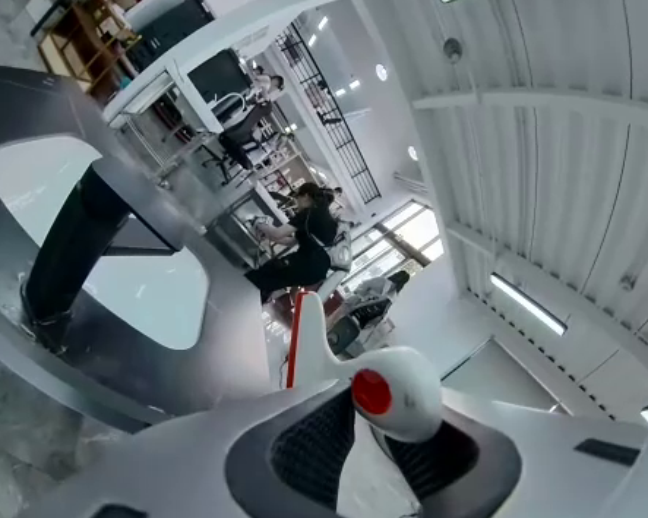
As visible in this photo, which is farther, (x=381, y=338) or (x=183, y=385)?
(x=381, y=338)

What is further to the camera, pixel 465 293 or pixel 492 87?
pixel 465 293

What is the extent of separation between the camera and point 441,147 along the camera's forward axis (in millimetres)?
2383

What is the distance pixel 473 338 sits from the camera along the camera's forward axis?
3.458 metres

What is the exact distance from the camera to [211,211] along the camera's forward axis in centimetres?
230.3

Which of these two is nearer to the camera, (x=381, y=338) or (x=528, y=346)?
(x=528, y=346)

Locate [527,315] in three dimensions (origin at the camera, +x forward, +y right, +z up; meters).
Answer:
(2.489, 3.119, -0.874)

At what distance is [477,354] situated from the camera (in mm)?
3292

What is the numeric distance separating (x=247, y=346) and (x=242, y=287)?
20.8cm

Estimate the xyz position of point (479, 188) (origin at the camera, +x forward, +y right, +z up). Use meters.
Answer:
(2.176, 1.814, 0.882)

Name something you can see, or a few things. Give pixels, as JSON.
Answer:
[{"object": "handle", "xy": [389, 391]}, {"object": "blade", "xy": [309, 338]}]

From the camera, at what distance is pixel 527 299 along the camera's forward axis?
1.872m

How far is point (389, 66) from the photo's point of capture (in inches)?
74.19

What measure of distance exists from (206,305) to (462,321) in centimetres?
460.0

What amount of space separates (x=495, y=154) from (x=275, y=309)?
2.962 metres

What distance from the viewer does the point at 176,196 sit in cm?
211.9

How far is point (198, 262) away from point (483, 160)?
2.623 meters

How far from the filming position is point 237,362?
1.351 feet
